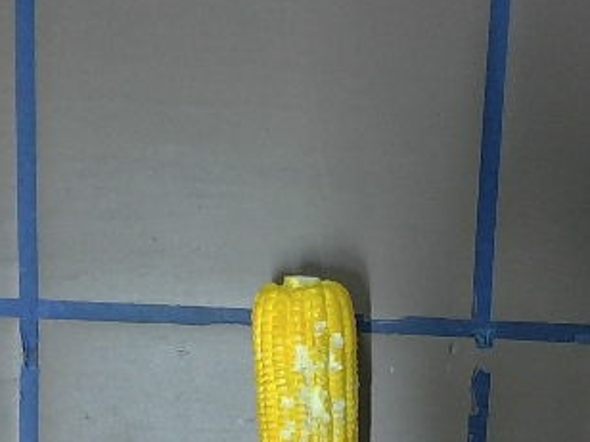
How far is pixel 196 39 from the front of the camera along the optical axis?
18.08 inches

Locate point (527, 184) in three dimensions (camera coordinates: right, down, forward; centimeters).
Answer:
(11.9, -1.9, 44.9)

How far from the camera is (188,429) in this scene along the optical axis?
0.473 metres

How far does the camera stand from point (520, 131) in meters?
0.448

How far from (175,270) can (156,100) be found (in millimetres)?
87

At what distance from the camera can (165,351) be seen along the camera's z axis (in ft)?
1.546

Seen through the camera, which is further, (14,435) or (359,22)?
(14,435)

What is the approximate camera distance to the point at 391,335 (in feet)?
1.510

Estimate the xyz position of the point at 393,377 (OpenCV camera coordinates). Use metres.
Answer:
(0.052, 0.083, 0.462)

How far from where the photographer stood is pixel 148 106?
18.25 inches

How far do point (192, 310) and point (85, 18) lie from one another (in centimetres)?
15.7

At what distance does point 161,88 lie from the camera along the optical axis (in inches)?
18.20

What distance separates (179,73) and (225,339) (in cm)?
13.8

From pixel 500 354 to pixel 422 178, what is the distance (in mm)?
101

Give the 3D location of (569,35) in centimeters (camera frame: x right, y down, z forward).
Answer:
(13.8, -9.3, 44.3)

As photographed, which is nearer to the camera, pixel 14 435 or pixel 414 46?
pixel 414 46

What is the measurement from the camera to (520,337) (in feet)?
1.491

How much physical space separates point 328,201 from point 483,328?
0.343 ft

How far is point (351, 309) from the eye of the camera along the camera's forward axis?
0.435 meters

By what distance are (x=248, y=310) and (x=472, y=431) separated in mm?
135
